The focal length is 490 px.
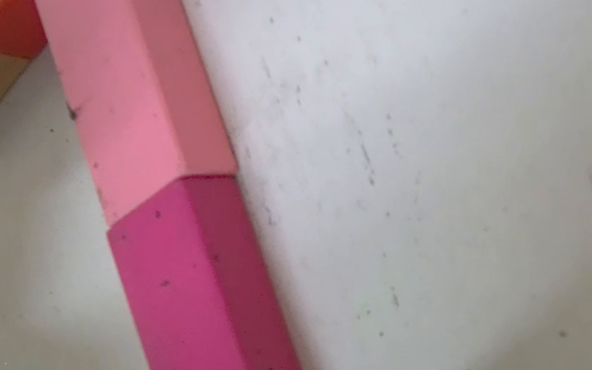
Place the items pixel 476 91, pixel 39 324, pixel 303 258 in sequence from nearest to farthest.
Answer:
pixel 476 91, pixel 303 258, pixel 39 324

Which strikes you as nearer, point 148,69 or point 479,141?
point 479,141

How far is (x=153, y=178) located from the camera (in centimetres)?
10.0

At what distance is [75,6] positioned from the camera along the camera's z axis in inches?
4.50

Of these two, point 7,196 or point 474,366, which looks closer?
point 474,366

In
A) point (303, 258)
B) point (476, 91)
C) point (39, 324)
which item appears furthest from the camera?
point (39, 324)

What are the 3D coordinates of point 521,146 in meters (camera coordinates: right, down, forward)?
(0.036, -0.006, 0.075)

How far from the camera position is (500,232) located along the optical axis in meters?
0.077

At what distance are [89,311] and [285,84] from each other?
9.0 cm

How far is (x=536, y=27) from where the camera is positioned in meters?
0.073

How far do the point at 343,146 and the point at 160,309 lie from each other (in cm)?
4.8

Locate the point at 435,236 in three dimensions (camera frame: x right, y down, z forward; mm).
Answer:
(25, 9, 84)

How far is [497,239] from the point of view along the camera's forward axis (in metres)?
0.077

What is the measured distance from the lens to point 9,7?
13.6 cm

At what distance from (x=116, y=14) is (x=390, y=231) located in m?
0.067

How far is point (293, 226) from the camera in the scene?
0.333 feet

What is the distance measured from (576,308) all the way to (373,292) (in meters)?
0.036

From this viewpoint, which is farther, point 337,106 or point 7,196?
point 7,196

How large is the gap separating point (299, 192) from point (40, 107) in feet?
0.316

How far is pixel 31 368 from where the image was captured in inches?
6.58

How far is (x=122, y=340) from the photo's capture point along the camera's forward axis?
13.8 cm

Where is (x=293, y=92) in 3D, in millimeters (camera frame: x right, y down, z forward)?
(0, -16, 99)
